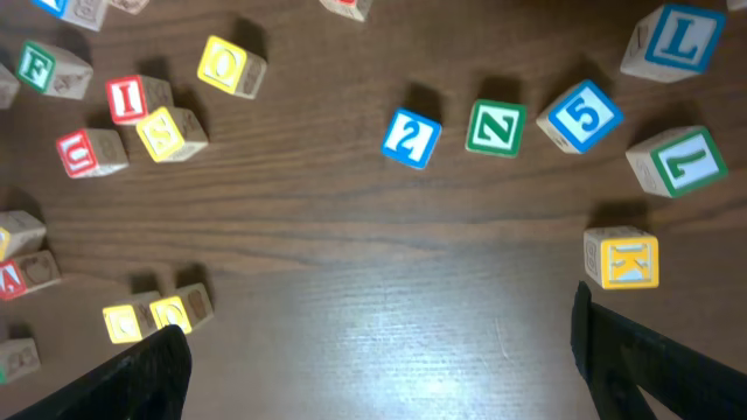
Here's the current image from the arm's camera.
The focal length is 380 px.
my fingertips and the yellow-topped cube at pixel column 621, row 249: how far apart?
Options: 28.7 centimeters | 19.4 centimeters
19.4 centimeters
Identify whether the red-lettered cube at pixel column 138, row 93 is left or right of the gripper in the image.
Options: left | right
left
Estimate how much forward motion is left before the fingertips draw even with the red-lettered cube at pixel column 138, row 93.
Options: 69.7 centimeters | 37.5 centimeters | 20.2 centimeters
20.2 centimeters
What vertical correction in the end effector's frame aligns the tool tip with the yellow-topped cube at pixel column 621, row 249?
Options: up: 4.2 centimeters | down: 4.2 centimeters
down: 4.2 centimeters
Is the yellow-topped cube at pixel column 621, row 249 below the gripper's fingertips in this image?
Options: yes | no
no
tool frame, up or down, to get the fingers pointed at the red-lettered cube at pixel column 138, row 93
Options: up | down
up
